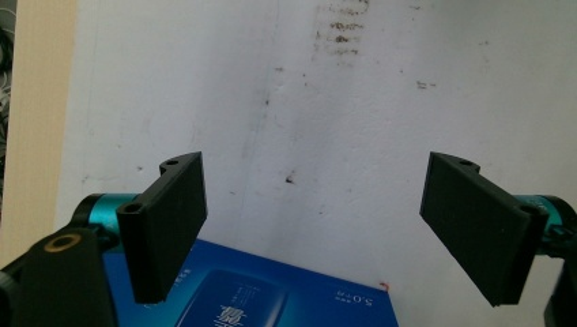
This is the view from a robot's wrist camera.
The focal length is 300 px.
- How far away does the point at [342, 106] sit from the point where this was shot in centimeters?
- 26.6 cm.
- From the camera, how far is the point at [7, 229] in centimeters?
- 34.8 cm.
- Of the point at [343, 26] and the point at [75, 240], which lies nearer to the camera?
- The point at [75, 240].
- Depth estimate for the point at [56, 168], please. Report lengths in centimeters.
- 32.7 cm.
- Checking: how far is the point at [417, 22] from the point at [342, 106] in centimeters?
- 9.4 cm.
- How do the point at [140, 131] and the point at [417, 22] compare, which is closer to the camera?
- The point at [417, 22].
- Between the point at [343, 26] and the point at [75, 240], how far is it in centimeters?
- 25.5 cm.
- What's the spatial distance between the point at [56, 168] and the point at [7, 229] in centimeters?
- 10.6 cm.
